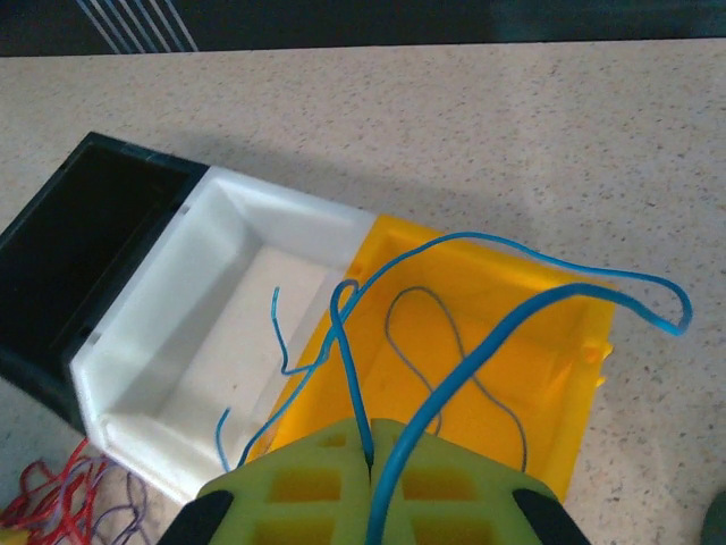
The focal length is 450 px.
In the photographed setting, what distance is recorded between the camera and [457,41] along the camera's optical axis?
1.300 feet

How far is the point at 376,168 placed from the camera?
355mm

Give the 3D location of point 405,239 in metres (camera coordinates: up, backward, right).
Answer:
(0.020, -0.230, 0.021)

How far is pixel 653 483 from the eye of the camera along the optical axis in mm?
224

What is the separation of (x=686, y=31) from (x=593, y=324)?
29.9 cm

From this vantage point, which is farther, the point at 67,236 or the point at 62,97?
the point at 62,97

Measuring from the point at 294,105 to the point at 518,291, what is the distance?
0.289 m

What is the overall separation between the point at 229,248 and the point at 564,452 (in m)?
0.242

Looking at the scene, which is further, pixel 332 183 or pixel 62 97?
pixel 62 97

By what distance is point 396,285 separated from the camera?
0.900 ft

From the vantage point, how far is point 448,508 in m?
0.059

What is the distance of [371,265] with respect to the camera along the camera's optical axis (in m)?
0.228

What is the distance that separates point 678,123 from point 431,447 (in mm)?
349

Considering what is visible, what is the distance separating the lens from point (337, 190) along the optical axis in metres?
0.354

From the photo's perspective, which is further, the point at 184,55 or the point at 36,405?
the point at 184,55

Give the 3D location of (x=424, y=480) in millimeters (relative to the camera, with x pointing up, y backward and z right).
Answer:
(-33, -72, 10)

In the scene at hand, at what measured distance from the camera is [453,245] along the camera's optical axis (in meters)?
0.221

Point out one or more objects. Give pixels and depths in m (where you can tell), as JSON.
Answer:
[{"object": "white open-top plastic bin", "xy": [149, 341], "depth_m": 0.274}, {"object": "thin dark grey wire", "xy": [459, 346]}, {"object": "thin blue wire", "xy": [354, 375]}, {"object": "black open plastic bin", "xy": [79, 239], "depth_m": 0.303}, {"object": "yellow open plastic bin", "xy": [572, 380], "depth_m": 0.187}]
